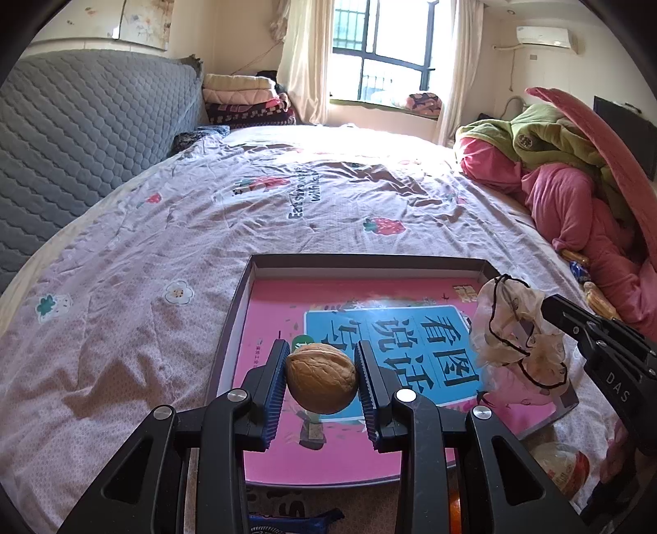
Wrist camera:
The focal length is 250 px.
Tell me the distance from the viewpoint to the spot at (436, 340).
8.8 inches
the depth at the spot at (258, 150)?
28.2 inches
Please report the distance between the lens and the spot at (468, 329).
9.2 inches
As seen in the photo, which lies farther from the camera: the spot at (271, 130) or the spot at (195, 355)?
the spot at (271, 130)
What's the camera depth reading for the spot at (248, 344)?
8.4 inches
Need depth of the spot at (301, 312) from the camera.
9.8 inches
